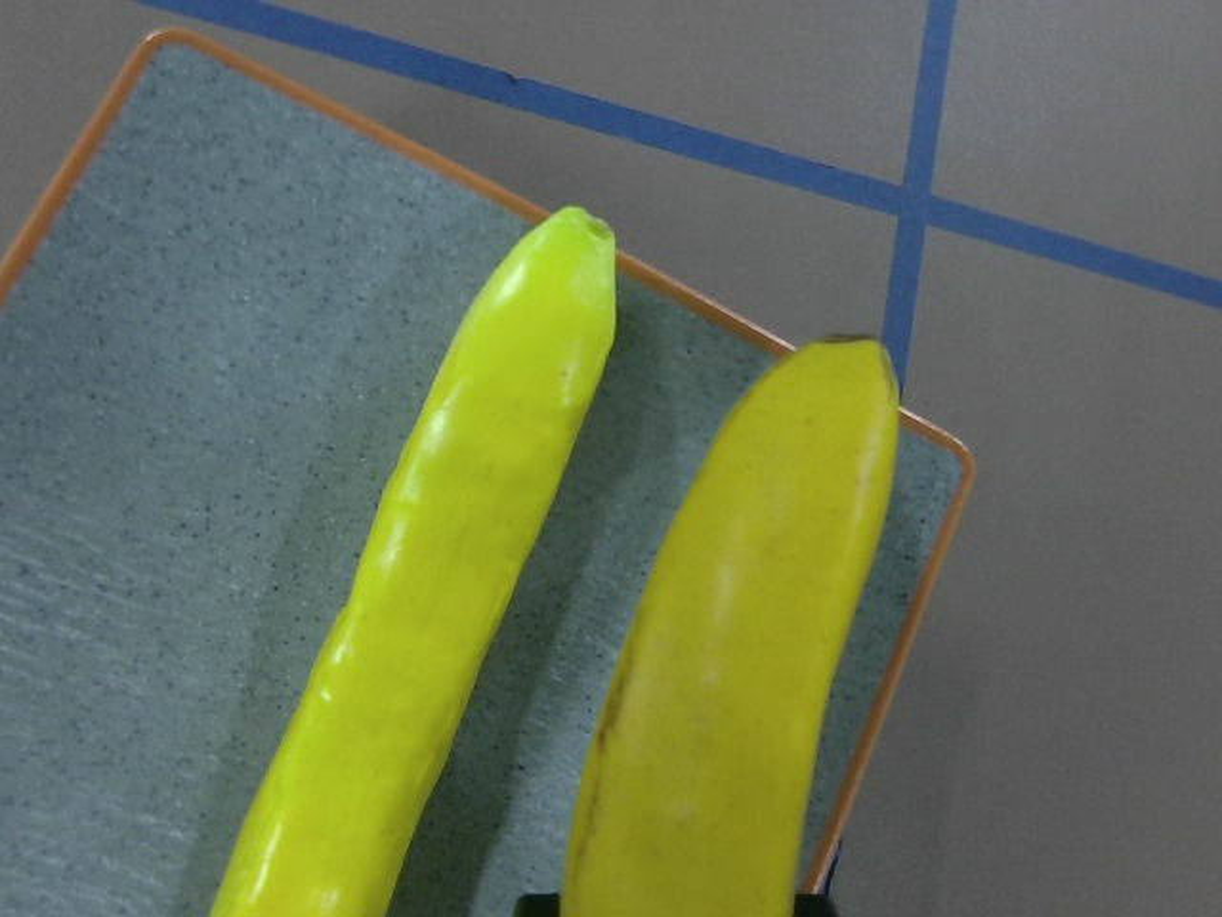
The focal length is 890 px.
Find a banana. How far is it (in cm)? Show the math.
Location: (697, 774)
Edges: (637, 609), (838, 656)
Apparent size = √((838 - 637)² + (656 - 609)²) = 206 px
True size ≈ 3.5 cm
Depth = focal length × true size / apparent size = 890 × 3.5 / 206 = 15.1 cm
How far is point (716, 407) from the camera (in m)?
0.215
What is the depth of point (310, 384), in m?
0.207
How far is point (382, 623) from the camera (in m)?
0.182
